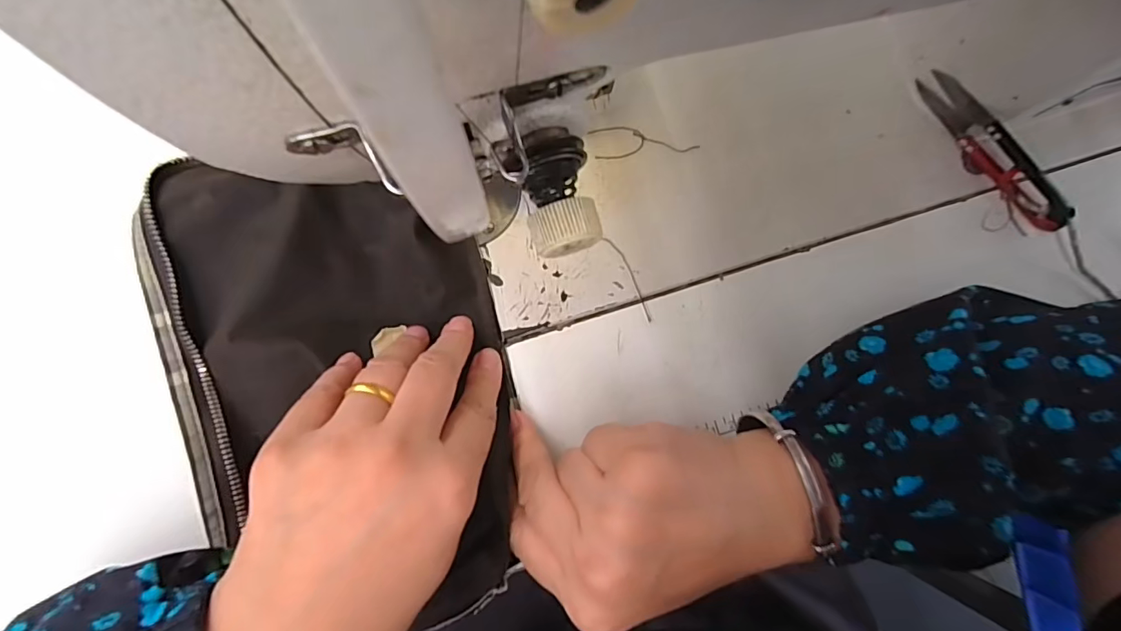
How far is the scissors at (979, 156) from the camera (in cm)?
26.5
